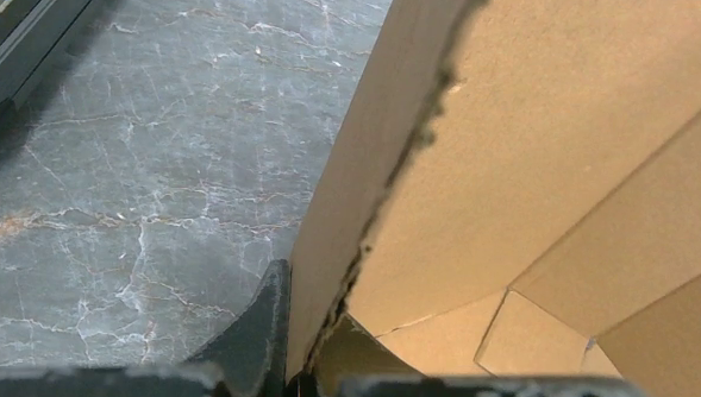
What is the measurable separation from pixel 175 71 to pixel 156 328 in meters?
0.16

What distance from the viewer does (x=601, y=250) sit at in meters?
0.28

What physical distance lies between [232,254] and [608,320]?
0.21 meters

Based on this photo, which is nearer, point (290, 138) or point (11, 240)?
point (11, 240)

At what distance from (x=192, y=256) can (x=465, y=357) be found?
159 mm

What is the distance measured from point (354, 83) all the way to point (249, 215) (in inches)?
5.43

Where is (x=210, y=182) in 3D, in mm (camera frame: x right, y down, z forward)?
(-80, -9, 286)

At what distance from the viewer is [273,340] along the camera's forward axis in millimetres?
89

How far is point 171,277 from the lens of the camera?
25.4 cm

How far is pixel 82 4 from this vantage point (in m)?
0.27

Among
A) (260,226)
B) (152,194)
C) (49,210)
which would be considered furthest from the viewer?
(260,226)

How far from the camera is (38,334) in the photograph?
215mm

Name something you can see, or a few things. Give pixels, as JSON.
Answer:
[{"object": "cardboard", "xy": [562, 137]}]

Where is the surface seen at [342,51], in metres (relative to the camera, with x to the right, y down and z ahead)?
(-0.007, -0.108, 0.381)

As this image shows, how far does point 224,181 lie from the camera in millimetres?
291

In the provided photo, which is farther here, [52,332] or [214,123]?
[214,123]

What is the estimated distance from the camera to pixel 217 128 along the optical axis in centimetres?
30.3

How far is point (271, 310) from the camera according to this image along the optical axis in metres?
0.10
